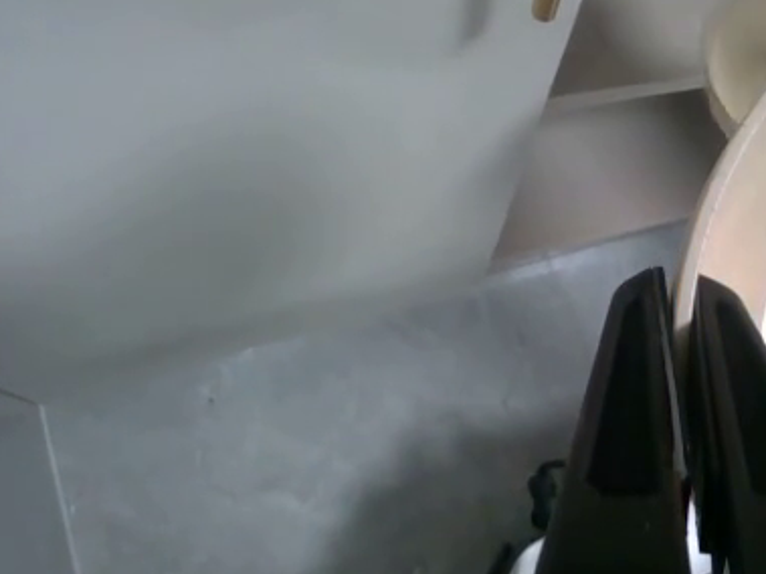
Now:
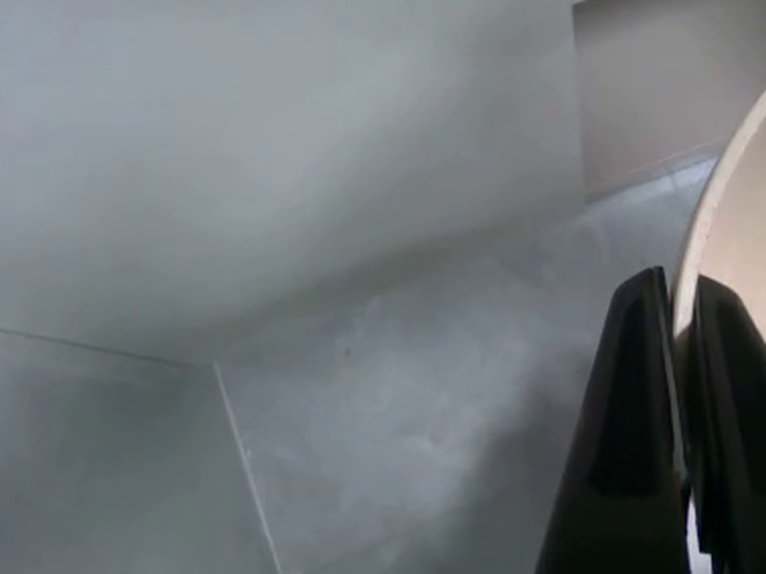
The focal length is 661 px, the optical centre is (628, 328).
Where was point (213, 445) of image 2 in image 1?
[32, 497]
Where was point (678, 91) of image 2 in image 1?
[569, 187]
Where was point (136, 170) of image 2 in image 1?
[123, 192]
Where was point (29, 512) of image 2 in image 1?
out of view
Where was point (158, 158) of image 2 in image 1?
[151, 184]
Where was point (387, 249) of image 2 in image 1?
[295, 297]
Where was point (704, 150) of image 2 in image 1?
[588, 240]
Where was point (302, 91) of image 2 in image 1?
[311, 145]
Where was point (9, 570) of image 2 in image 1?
out of view
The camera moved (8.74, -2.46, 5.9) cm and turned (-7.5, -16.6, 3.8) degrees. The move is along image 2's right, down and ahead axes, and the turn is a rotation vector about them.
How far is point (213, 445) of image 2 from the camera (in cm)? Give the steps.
Same point in image 1: (32, 497)
Lens distortion: too large to triangulate
Depth by eye ~ 65.5 cm
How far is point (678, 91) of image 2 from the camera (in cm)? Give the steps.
Same point in image 1: (569, 187)
Lens distortion: small
Without the rotation = (569, 187) rotated by (7.5, 16.6, -3.8) degrees = (751, 88)
Disparity in x = 751 - 678 = 73 px
Pixels from centre = 751 - 628 = 123 px
Depth = (focal length * move right - pixels from centre * move ahead) / disparity = (661 * 8.74 - 123 * 5.9) / 73 = (5777.14 - 725.7) / 73 = 5051.44 / 73 = 69.2 cm
